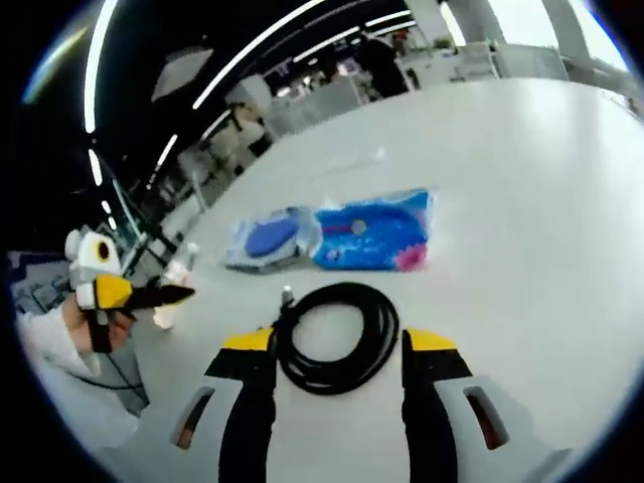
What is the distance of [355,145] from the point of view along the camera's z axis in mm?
470

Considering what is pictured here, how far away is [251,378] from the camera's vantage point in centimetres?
6.1

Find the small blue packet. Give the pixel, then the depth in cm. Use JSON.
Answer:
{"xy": [374, 231], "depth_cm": 22.1}

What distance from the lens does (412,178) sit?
27.8cm

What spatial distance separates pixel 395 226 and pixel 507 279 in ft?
0.40

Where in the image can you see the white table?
(523, 201)

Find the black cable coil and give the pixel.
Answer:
(337, 337)

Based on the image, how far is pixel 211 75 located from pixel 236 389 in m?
5.06

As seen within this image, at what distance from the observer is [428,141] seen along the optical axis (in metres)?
0.33

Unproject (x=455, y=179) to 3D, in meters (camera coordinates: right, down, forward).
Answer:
(0.154, -0.072, 0.235)

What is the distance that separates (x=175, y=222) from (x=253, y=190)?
1740 mm

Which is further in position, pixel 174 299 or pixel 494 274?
pixel 174 299

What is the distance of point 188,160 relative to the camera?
396.3 cm

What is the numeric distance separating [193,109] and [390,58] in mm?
4257

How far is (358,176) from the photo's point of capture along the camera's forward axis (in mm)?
352

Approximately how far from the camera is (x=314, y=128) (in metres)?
0.90

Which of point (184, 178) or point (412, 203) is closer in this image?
point (412, 203)

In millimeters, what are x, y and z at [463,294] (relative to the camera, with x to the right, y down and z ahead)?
(102, 46, 142)

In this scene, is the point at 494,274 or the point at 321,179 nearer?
the point at 494,274

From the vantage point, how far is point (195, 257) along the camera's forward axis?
0.48 meters
